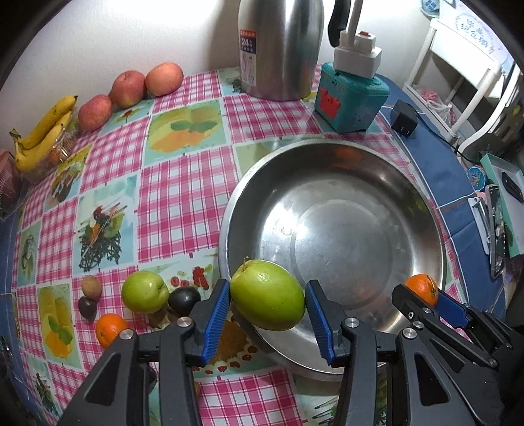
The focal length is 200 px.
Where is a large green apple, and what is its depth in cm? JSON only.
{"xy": [267, 295], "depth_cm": 9.9}
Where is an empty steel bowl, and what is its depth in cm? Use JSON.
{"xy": [422, 203], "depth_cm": 17.7}
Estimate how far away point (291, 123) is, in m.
0.24
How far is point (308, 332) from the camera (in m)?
0.16
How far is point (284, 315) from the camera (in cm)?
10.0
